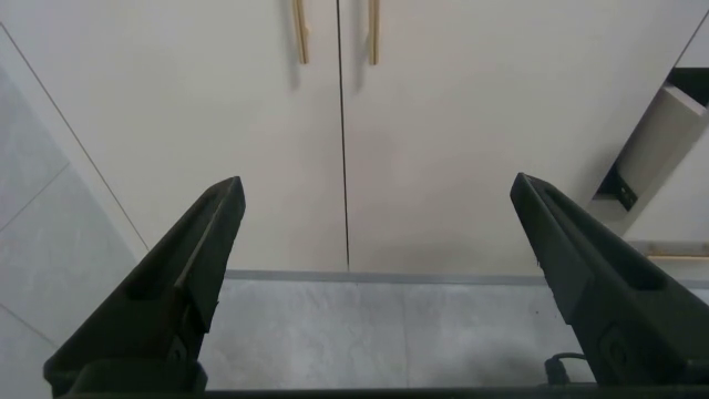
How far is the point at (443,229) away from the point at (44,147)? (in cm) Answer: Roughly 62.0 cm.
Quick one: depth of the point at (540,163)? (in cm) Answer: Roughly 51.8 cm.
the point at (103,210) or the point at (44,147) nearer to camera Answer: The point at (44,147).
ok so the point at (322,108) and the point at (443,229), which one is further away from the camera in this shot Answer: The point at (443,229).
